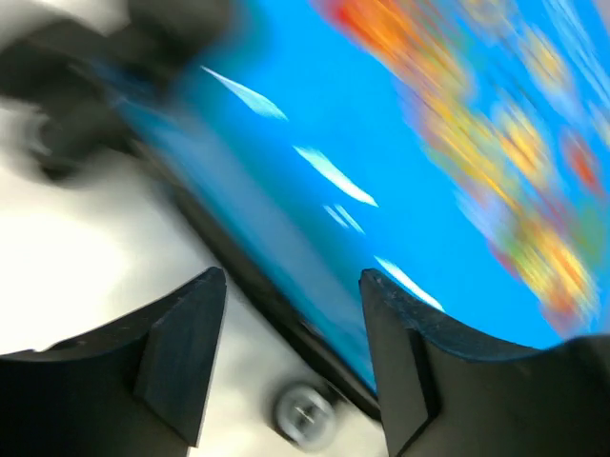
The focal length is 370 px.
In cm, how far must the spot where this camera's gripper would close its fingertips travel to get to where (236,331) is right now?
24.6

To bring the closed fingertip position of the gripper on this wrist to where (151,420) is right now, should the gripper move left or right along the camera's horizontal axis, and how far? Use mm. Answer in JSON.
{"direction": "left", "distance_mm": 28}

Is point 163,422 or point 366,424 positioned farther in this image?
point 366,424

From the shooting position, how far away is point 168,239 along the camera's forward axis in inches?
13.56

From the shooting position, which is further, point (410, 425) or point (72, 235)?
point (72, 235)

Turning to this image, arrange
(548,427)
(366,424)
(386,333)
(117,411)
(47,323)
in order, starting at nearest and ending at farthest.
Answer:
(548,427) < (117,411) < (386,333) < (47,323) < (366,424)

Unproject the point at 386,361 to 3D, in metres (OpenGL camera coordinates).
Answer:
(0.022, -0.035, -0.103)

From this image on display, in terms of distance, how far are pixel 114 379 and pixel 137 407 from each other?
0.01 metres

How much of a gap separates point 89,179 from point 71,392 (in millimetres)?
318

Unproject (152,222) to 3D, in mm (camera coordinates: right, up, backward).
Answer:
(-142, 11, -340)

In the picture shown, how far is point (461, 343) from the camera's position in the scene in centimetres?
7.3

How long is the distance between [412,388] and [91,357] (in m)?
0.06

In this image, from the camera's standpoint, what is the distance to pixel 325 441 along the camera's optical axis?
40.5 centimetres

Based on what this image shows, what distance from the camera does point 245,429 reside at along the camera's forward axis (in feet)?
1.20

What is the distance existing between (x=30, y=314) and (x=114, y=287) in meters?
0.06

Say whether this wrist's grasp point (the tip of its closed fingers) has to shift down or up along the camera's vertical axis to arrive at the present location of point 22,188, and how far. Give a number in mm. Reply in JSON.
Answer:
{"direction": "up", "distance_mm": 53}

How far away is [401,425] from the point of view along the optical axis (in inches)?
3.44

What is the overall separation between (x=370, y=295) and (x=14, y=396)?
10.0cm

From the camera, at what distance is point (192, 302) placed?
0.351 feet

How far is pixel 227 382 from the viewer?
1.190 feet

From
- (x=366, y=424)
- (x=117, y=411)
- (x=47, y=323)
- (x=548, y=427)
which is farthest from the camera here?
(x=366, y=424)

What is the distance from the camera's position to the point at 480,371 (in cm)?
4.7

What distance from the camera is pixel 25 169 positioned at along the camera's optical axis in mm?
304

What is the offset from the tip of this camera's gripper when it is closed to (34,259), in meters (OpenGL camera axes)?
(-0.217, -0.005, -0.152)

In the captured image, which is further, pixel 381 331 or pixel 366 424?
pixel 366 424

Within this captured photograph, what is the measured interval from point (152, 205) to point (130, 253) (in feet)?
0.16

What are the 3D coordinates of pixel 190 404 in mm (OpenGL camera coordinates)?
(-33, -48, -104)
